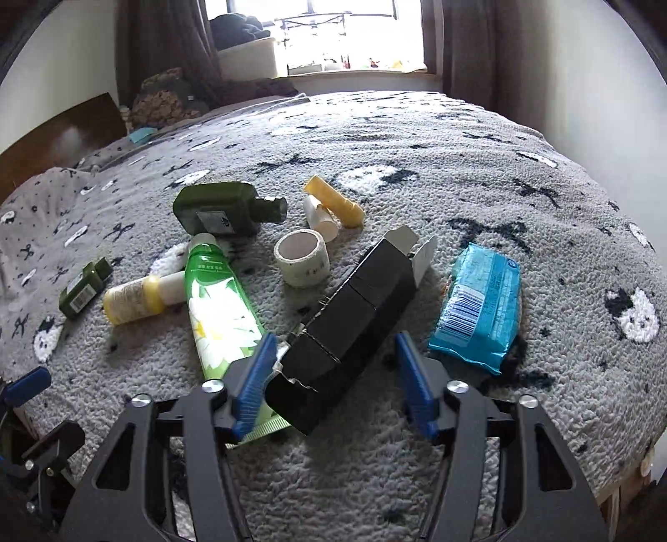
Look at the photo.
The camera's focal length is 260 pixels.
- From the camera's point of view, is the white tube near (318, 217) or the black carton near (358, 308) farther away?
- the white tube
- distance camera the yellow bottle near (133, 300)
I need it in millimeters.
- about 150 mm
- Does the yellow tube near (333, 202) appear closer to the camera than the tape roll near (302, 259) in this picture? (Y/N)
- N
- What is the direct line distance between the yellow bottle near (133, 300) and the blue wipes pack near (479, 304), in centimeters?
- about 23 cm
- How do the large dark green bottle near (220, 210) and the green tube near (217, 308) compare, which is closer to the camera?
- the green tube
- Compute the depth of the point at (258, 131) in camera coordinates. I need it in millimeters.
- about 502 mm
